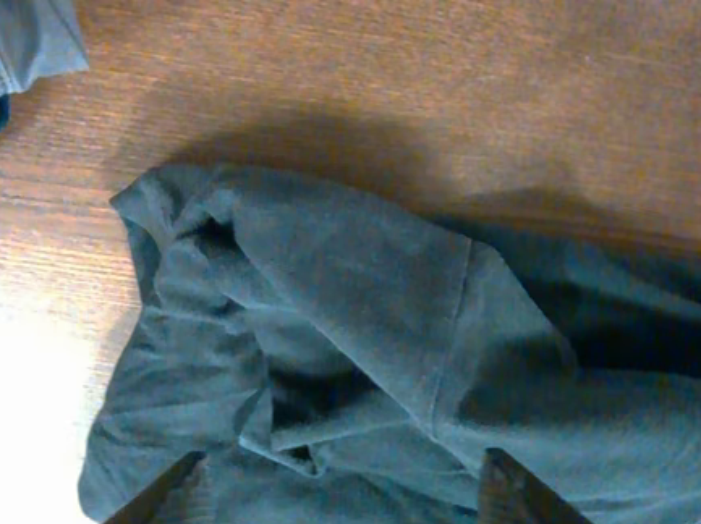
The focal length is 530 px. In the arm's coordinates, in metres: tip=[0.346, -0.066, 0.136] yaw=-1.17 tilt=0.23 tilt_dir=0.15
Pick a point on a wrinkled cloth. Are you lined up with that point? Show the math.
Wrinkled cloth: pixel (368, 342)
Where the gripper would land: (333, 334)
Error right in the picture ≈ 0.012 m
Error up in the picture ≈ -0.003 m
Picture right, in the arm's axes = (cos(yaw), sin(yaw)) = (cos(-1.17), sin(-1.17)) = (0.390, -0.921)
Picture up, in the arm's axes = (-sin(yaw), cos(yaw)) = (0.921, 0.390)
Move = error right × picture right + error up × picture up = 0.012 × (0.390, -0.921) + (-0.003) × (0.921, 0.390) = (0.002, -0.012) m
New position = tip + move = (0.346, -0.066) + (0.002, -0.012) = (0.348, -0.078) m
Length of the move = √(0.002² + (-0.012)²) = 0.012 m
Lined up (within 0.02 m)? 0.012 < 0.02, so yes
